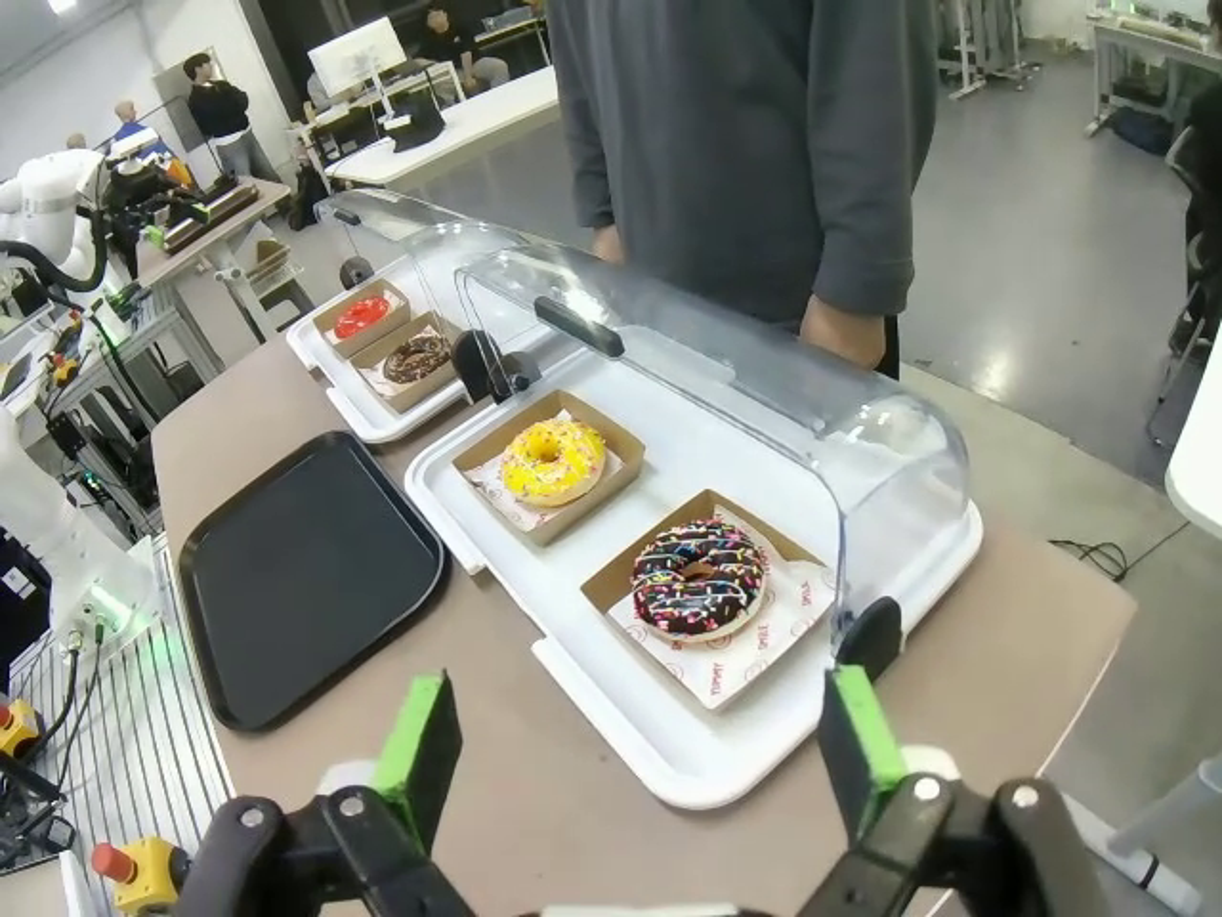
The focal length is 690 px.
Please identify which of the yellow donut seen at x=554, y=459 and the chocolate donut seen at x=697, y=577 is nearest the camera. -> The chocolate donut.
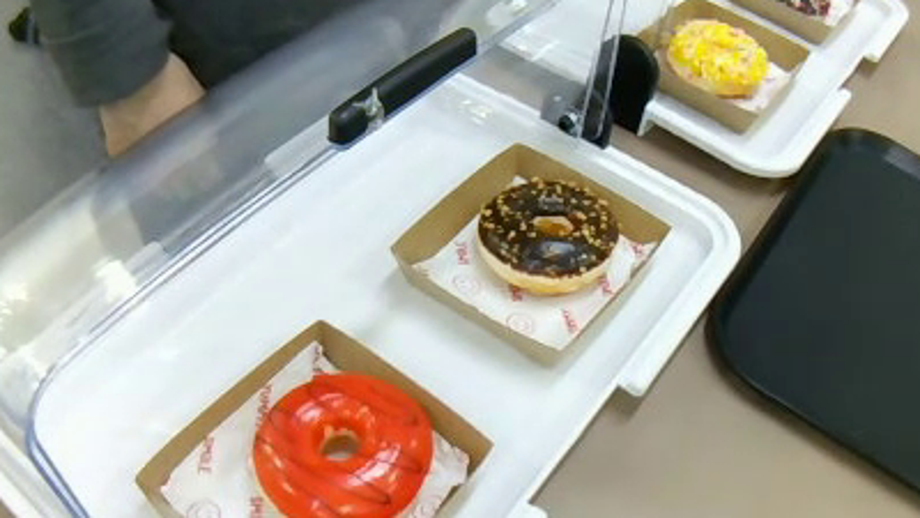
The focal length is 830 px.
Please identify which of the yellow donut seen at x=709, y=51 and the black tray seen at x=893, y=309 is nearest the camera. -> The black tray.
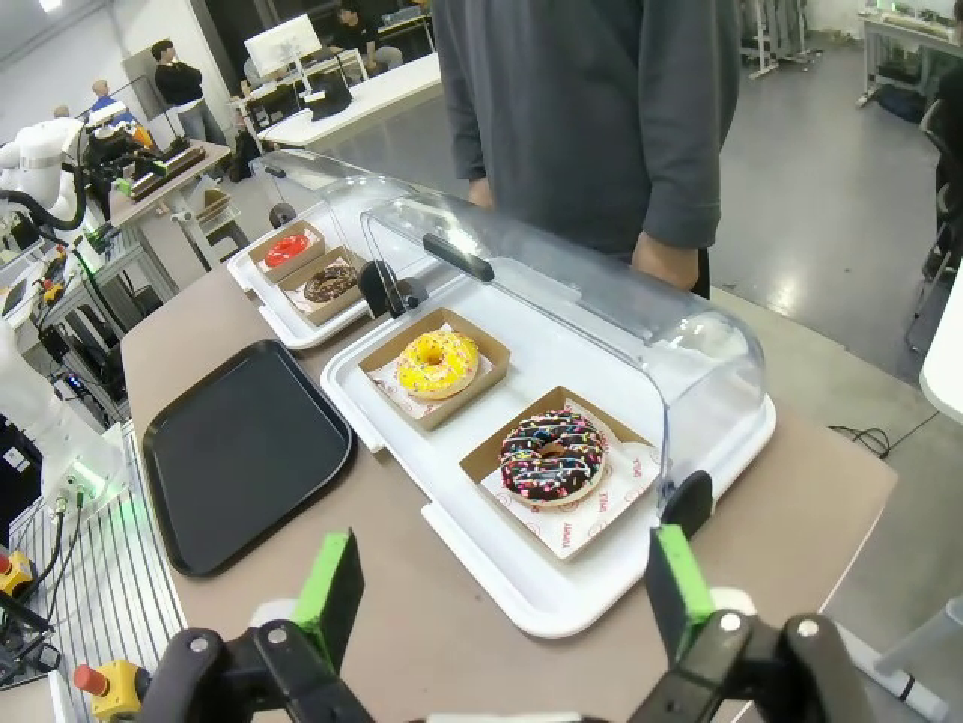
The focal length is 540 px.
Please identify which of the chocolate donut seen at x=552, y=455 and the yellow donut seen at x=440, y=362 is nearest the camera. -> The chocolate donut.
